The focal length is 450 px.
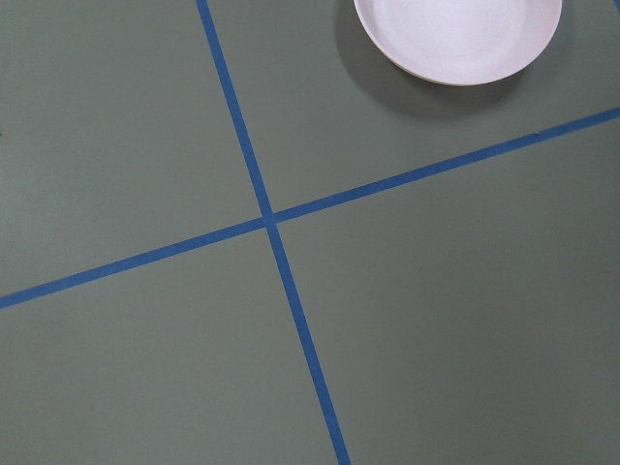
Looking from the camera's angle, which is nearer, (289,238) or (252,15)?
(289,238)

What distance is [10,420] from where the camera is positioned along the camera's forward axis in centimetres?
38.8

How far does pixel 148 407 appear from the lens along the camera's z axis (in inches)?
15.43

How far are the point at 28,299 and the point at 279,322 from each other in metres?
0.226

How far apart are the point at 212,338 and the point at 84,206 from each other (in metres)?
0.170

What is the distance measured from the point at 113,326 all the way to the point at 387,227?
10.33 inches

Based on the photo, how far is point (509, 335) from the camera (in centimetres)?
40.6

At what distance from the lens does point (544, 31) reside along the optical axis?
42.2cm

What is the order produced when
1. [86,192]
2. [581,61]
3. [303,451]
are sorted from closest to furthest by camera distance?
1. [303,451]
2. [86,192]
3. [581,61]

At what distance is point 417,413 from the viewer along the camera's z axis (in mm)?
396

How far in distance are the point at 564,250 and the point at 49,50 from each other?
1.724 feet

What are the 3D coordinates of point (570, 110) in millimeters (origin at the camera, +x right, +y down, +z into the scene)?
(253, -120, 436)

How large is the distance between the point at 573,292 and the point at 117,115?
0.456 m

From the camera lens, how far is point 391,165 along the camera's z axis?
42.5 cm

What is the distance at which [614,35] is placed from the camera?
17.61 inches

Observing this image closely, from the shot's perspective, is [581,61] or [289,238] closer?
[289,238]

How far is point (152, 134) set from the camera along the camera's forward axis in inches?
16.72

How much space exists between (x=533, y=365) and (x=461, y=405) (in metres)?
0.075

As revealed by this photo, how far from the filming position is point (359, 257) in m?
0.413

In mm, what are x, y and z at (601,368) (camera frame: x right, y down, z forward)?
(263, 121, 404)

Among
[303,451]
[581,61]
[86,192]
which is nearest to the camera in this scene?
[303,451]

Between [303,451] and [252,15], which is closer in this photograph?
[303,451]

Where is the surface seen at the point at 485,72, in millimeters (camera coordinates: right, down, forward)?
(167, -154, 427)
